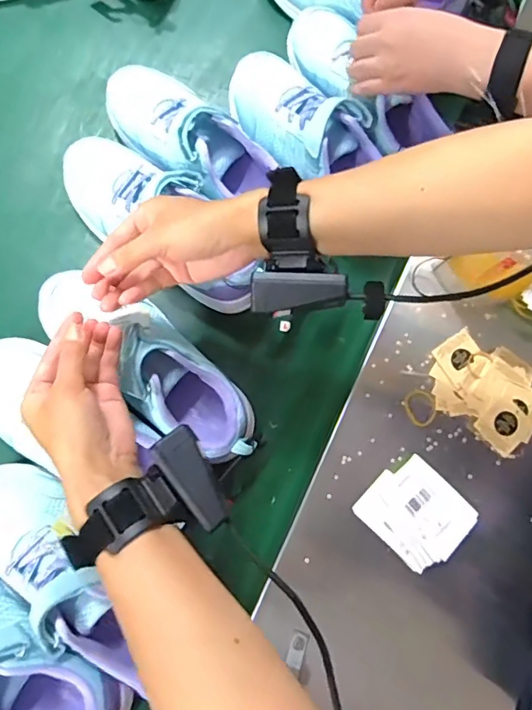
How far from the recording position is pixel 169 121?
1.572ft

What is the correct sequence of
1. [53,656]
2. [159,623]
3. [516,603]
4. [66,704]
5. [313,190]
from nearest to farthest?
[159,623] < [313,190] < [53,656] < [66,704] < [516,603]

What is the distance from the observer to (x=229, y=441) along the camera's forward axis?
0.430 metres

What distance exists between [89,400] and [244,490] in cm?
19.4

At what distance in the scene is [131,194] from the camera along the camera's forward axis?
0.469 meters

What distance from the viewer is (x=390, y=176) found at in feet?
1.008

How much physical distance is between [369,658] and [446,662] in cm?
12.3

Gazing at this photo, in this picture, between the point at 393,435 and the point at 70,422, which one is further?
the point at 393,435

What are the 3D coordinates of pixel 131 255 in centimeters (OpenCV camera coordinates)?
(-9.9, -7.4, 36.3)

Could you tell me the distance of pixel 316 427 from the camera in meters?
0.512

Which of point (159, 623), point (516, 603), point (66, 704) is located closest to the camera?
point (159, 623)

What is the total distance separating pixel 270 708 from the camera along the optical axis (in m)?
0.264

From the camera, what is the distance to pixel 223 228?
0.348 metres

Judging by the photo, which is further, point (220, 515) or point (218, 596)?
point (220, 515)

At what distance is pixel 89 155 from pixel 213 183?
0.426 ft

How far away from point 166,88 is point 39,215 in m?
0.194

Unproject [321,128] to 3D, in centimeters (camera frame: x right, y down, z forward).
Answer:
(5.3, -21.7, 46.8)

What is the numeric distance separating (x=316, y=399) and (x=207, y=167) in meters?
0.250

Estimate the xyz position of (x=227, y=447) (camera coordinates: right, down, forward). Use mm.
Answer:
(-33, 76, 428)

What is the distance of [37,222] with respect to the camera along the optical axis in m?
0.536

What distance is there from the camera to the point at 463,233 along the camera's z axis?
11.98 inches

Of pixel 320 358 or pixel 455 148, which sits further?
pixel 320 358

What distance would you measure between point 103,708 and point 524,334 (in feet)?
1.706
